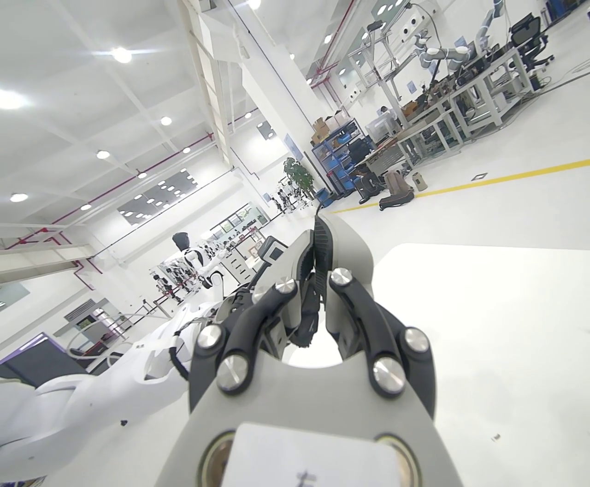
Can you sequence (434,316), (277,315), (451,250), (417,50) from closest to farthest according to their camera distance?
(277,315), (434,316), (451,250), (417,50)

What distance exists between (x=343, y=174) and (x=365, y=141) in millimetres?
807

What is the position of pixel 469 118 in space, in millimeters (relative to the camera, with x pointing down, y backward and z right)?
(-1680, -3145, 2392)

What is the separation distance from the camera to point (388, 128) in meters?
3.946

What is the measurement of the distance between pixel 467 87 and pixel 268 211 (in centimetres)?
525.0

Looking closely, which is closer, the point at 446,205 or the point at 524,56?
the point at 446,205

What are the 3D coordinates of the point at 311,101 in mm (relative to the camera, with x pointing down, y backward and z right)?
(-2524, -4073, -29)

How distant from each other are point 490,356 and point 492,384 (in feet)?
0.151

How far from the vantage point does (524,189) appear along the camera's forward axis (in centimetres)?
161.0

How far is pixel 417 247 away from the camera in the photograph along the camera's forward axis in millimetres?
714

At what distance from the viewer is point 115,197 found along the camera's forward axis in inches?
227.30

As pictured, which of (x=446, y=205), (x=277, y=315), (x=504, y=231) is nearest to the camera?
(x=277, y=315)

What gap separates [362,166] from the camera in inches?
166.61

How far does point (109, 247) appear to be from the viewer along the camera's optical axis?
18.571 ft

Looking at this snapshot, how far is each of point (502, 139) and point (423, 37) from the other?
5.715 ft

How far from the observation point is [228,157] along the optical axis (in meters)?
6.305

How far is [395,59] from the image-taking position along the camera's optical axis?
12.186 feet

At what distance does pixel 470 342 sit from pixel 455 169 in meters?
2.932

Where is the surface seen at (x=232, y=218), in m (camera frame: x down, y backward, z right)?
(-0.294, -6.271, -2.456)

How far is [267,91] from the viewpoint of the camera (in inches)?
153.65

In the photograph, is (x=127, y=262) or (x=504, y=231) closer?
(x=504, y=231)

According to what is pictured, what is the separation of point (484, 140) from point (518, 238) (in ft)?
7.561

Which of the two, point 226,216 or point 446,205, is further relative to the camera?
point 226,216
